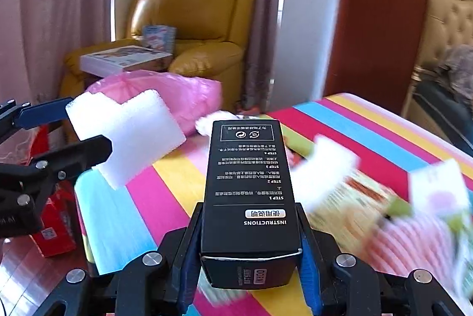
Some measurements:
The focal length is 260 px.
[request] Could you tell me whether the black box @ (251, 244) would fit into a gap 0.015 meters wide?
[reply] nope
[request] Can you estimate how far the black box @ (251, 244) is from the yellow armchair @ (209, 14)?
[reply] 1.554 meters
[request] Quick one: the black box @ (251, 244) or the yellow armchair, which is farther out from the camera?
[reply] the yellow armchair
